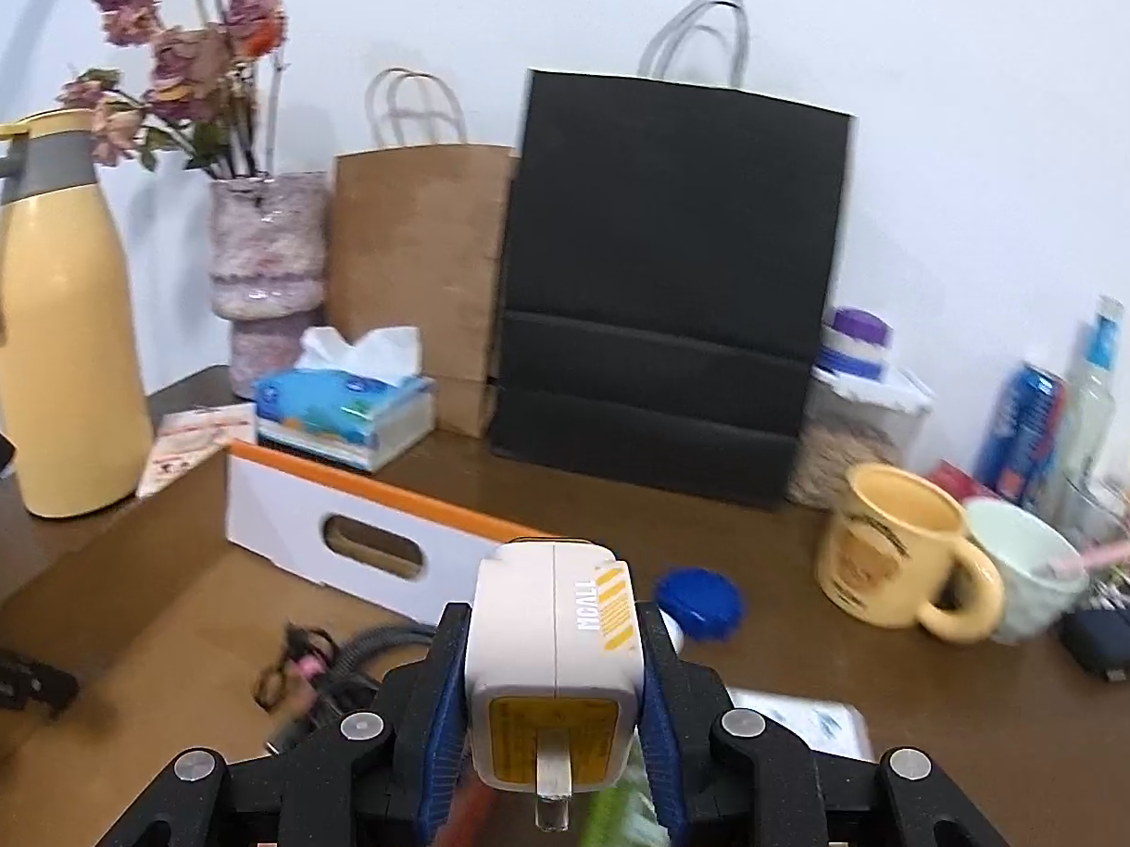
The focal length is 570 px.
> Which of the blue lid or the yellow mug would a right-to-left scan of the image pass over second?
the blue lid
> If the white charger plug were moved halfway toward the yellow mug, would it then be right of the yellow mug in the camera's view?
no
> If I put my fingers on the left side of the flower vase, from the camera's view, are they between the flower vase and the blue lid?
no
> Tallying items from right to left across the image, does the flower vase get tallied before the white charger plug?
no
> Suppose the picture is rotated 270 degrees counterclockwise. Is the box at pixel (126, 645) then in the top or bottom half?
top
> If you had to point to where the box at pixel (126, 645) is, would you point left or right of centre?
left
